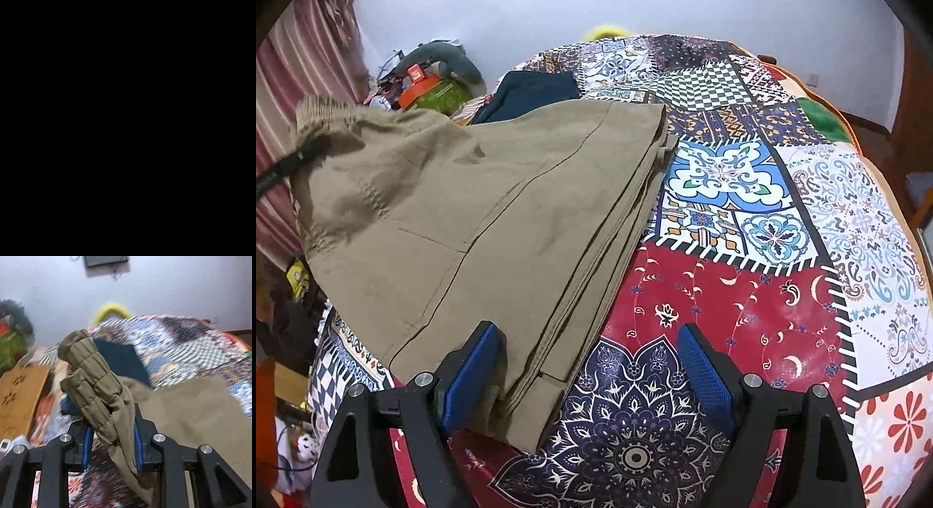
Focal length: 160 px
<question>What's the distance to the surface at (48, 314) from the camera position? (in cm)</question>
<answer>Around 132.3cm.</answer>
<question>does the surface at (152, 366) exceed 91cm in distance from the camera
Return a boolean.</question>
<answer>False</answer>
<question>The surface at (12, 314) is how far from the camera? (in cm)</question>
<answer>Around 108.7cm.</answer>
<question>Does the surface at (20, 291) appear closer to the camera than the surface at (168, 362) in this picture? Return a boolean.</question>
<answer>False</answer>
<question>Estimate the real-world distance between the surface at (20, 291) and the surface at (168, 362). (in cm)</question>
<answer>Around 157.4cm.</answer>
<question>Estimate the camera's range to the surface at (213, 313). (in cm)</question>
<answer>Around 155.6cm.</answer>
<question>Does the gap between the lens and the surface at (169, 342) exceed 160cm? Return a boolean.</question>
<answer>False</answer>
